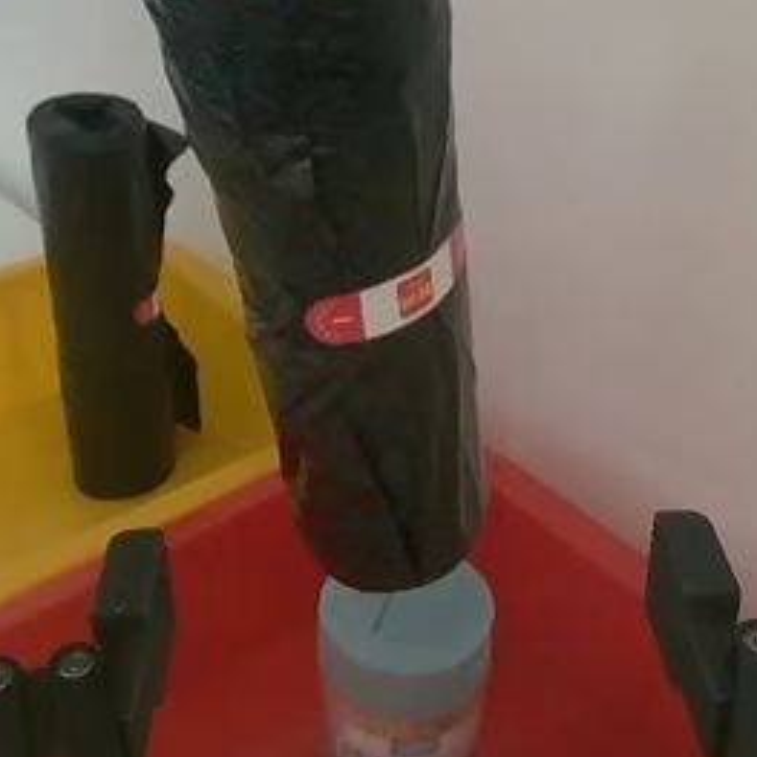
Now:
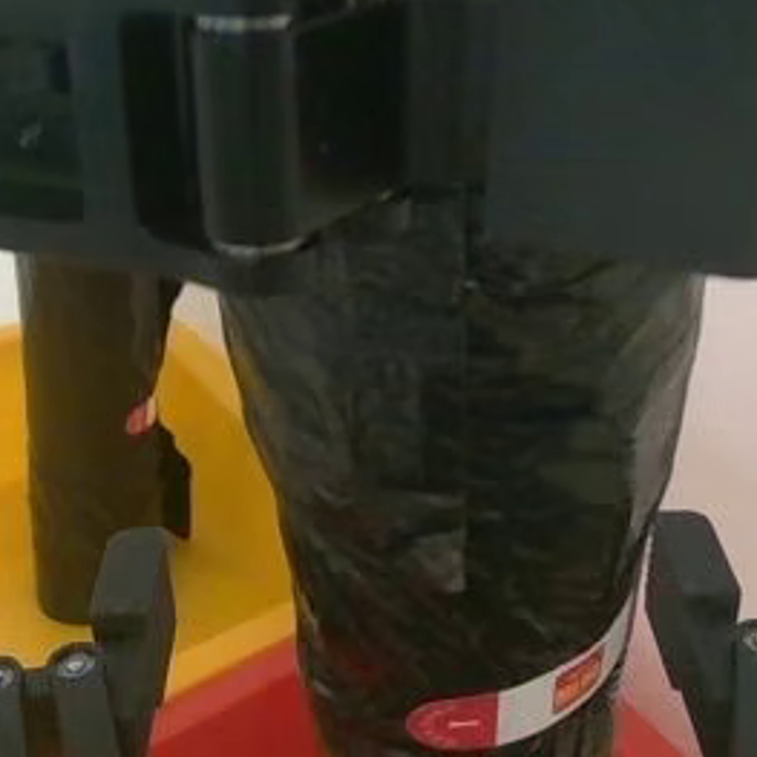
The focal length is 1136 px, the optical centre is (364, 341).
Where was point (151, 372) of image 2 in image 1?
[152, 269]
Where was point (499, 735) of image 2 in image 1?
[357, 330]
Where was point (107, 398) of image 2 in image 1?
[117, 292]
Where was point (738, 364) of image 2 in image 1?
[626, 209]
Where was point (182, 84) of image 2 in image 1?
out of view
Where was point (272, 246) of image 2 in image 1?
out of view
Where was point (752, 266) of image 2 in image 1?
out of view
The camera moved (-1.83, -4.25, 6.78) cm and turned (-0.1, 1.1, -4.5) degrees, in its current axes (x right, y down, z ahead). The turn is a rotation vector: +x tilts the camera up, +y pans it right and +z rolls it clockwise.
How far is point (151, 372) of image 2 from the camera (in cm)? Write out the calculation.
Match in image 1: (152, 269)
Lens distortion: small
With the camera's turn undone = (152, 269) rotated by (0.1, -1.1, 4.5) degrees = (136, 249)
Disparity in y = 249 - 372 = -123 px
Pixels from centre = 249 - 341 = -92 px
Depth = (focal length * move down - pixels from centre * move ahead) / disparity = (1136 * (-4.25) - (-92) * 6.78) / (-123) = (-4828 - (-623.76)) / (-123) = -4204.24 / (-123) = 34.2 cm
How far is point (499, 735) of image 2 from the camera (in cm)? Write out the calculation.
Match in image 1: (357, 330)
Lens distortion: small
With the camera's turn undone = (357, 330) rotated by (0.1, -1.1, 4.5) degrees = (336, 327)
Disparity in y = 327 - 735 = -408 px
Pixels from centre = 327 - 341 = -14 px
Depth = (focal length * move down - pixels from centre * move ahead) / disparity = (1136 * (-4.25) - (-14) * 6.78) / (-408) = (-4828 - (-94.92)) / (-408) = -4733.08 / (-408) = 11.6 cm
